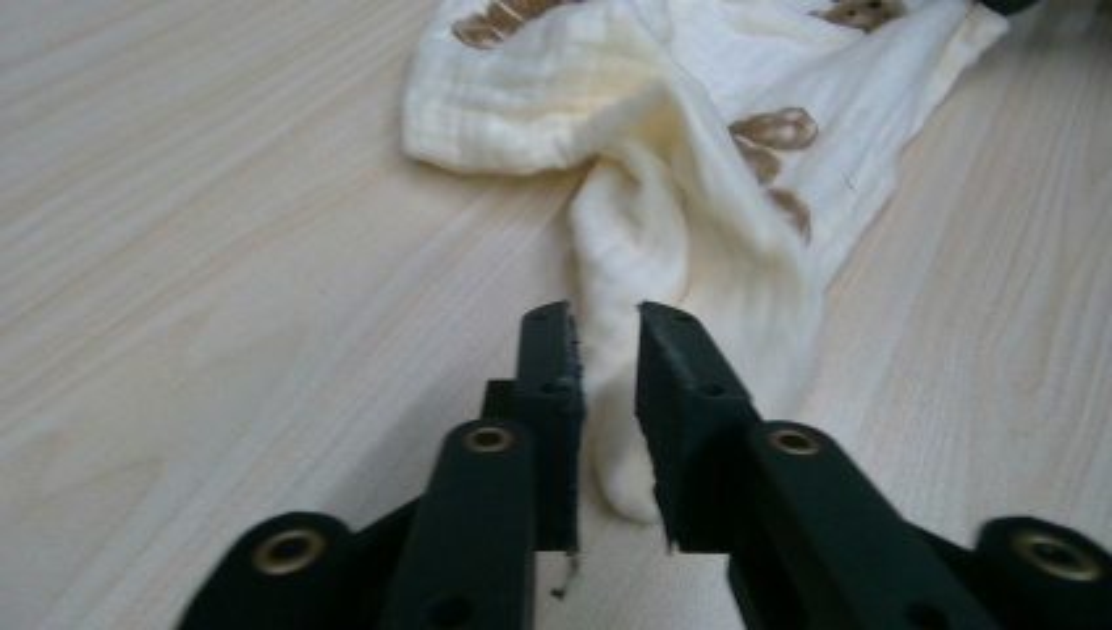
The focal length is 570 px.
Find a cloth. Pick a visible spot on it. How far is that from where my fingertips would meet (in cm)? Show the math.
Where the fingertips would meet: at (604, 353), depth ≈ 11.4 cm
Cloth: at (743, 108), depth ≈ 19.9 cm
Forward = object depth - fingertip depth = 19.9 - 11.4 = 8.5 cm
Right of the fingertips ≈ 5.6 cm
Down from the fingertips ≈ -8.0 cm
Distance = √(forward² + right² + down²) = √(8.5² + 5.6² + (-8.0)²) = 12.9 cm
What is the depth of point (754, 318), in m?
0.14
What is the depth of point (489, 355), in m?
0.15
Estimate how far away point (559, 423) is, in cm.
7.7
